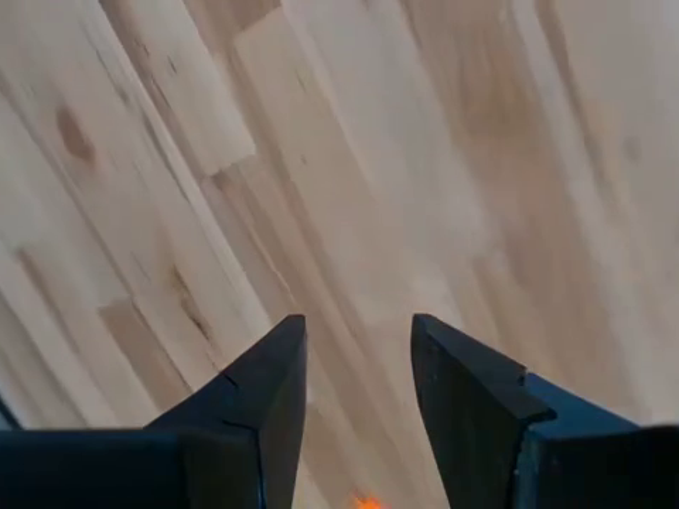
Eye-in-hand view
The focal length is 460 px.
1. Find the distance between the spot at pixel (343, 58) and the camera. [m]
0.200
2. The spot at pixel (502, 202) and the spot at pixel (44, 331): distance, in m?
0.342
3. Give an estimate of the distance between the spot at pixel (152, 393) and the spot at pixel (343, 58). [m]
0.267
